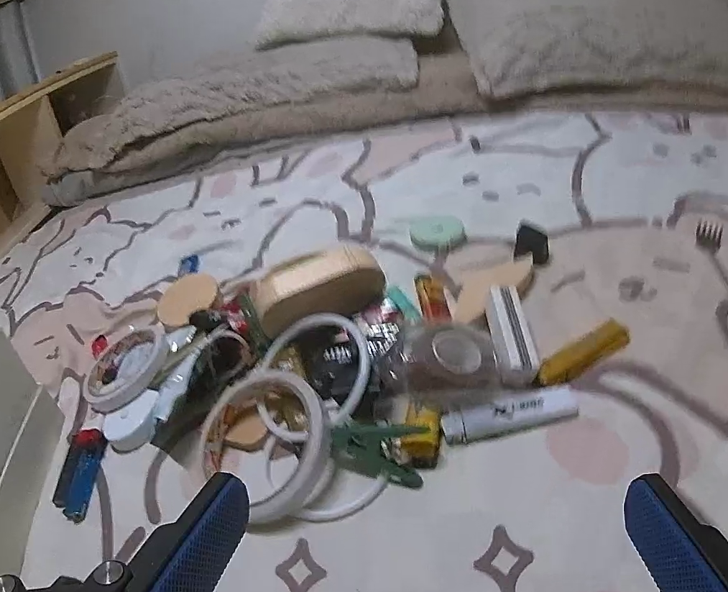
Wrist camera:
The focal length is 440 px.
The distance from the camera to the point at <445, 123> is 69.6 cm.
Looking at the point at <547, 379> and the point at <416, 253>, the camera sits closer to the point at <547, 379>.
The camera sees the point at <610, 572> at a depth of 14.7 cm.
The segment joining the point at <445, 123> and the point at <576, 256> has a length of 43.7 cm.
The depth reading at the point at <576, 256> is 34.4 cm.
